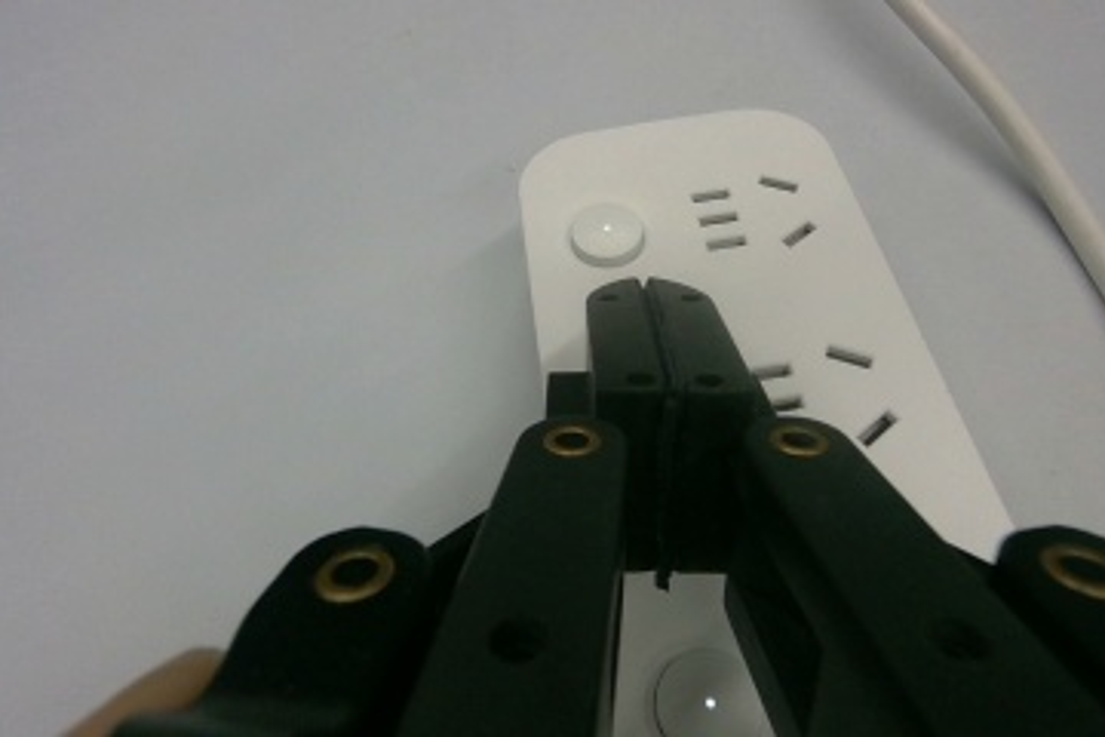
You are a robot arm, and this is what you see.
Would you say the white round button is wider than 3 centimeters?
No.
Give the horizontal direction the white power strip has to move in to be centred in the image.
Left.
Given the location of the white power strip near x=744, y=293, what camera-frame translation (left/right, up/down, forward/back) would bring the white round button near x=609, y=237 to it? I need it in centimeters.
2.5 centimeters right, 1.2 centimeters down, 0.8 centimeters back.
